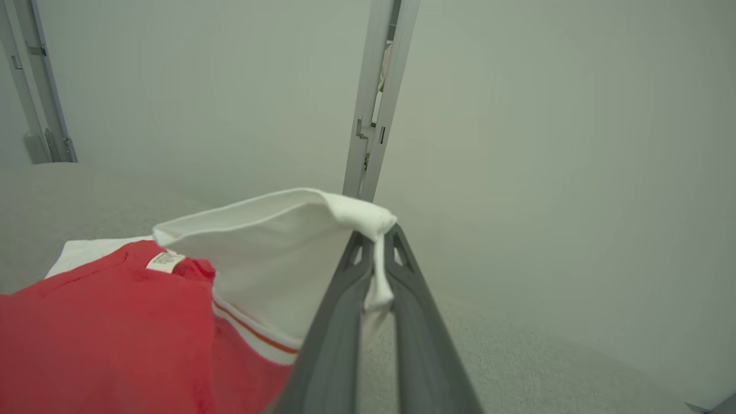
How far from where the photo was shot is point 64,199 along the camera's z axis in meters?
0.39

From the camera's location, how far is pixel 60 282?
0.841ft

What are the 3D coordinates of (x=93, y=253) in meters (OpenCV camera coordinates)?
(-0.299, 0.054, 0.303)

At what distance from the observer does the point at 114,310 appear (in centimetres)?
23.7

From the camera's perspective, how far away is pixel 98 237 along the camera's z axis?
33.0 centimetres

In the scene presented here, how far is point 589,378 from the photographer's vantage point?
0.936 ft

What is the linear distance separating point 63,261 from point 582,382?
1.815ft

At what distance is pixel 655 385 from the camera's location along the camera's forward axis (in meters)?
0.29

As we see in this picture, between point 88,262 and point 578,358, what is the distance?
54.1cm

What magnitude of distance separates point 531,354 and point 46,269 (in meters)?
0.51

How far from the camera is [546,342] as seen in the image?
1.049 ft

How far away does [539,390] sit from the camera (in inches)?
10.22

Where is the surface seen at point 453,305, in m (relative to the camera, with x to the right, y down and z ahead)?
(0.108, 0.123, 0.345)

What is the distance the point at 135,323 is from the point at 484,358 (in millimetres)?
319

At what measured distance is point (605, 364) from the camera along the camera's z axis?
0.31 m

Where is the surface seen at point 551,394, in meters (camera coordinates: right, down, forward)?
(0.175, 0.179, 0.259)
